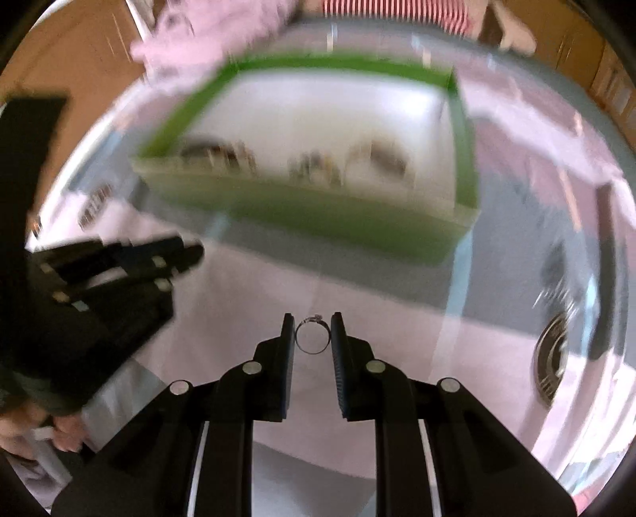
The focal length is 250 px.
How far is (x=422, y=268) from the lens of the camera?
6.91 inches

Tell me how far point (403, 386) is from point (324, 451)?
0.117 m

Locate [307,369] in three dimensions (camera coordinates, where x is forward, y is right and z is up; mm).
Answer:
(160, -4, -77)

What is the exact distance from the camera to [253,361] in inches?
3.24

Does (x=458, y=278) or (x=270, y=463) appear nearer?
(x=270, y=463)

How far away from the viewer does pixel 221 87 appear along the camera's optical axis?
0.239m

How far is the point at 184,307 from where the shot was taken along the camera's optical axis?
0.189 m

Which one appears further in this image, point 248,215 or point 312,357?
point 248,215

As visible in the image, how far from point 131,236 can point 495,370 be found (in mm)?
386

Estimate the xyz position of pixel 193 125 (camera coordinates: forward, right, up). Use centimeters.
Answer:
(22.8, -13.9, 15.4)

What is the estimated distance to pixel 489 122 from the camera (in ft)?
0.744

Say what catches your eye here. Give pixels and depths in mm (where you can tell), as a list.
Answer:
- box (318, 215): 159 mm
- disc (553, 369)

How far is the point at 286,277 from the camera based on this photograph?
188 millimetres

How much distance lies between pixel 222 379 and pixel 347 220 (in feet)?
0.385

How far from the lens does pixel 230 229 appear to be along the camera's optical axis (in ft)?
0.698

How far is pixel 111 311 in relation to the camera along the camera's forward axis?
0.206 feet

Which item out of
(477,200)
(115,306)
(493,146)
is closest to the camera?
(115,306)

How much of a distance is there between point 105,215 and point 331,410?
1.247ft
